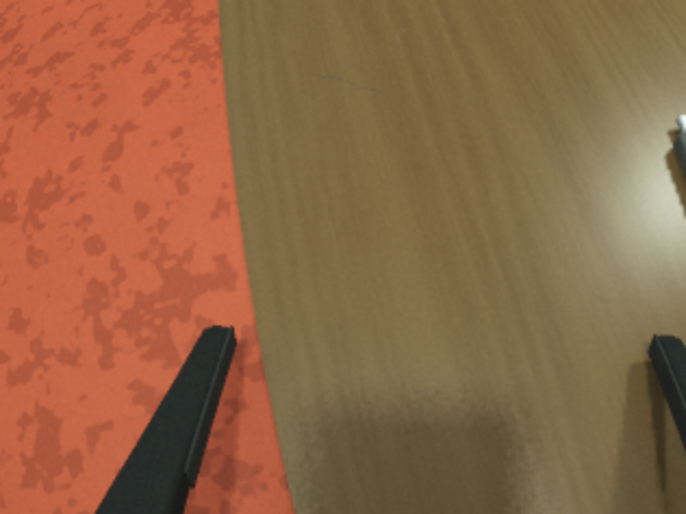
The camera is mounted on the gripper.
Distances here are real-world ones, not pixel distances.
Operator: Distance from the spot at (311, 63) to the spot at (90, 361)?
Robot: It comes to 10.3 centimeters.
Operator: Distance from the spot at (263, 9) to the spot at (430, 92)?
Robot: It comes to 6.6 centimeters.
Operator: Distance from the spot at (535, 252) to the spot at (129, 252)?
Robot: It comes to 10.3 centimeters.
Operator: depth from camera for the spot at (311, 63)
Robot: The depth is 17.0 centimeters.
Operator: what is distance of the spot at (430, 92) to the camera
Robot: That's 16.1 centimeters.
